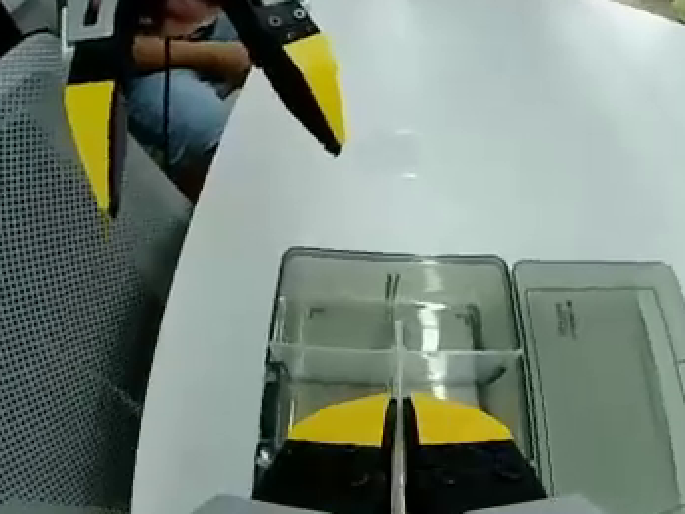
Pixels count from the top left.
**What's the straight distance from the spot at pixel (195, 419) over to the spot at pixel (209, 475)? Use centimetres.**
That's roughly 3.2 cm.

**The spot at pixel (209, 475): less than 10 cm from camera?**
no

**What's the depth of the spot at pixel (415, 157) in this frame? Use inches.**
I'd estimate 12.4 in.

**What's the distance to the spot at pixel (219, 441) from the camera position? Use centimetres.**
About 20.1 cm.

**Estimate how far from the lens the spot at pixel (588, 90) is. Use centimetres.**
Roughly 38.0 cm.

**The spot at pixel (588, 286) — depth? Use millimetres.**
The camera is 210 mm from the spot at pixel (588, 286).

